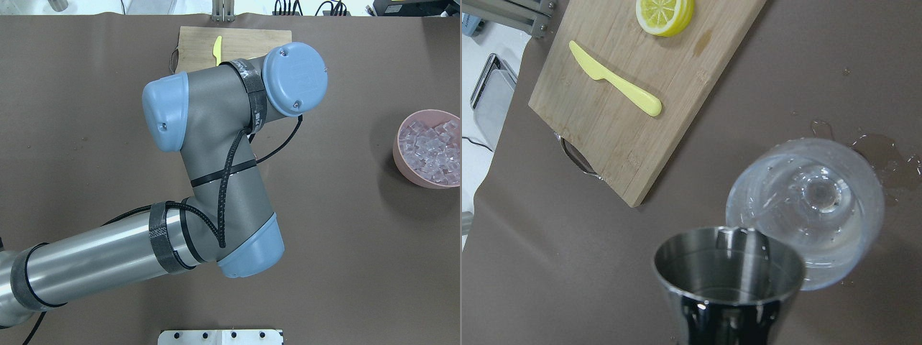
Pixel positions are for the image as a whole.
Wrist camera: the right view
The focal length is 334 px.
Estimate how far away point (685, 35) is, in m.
0.365
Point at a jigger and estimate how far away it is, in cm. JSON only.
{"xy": [728, 280], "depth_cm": 17.8}
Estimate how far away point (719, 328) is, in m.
0.131
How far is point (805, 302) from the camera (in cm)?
34.7
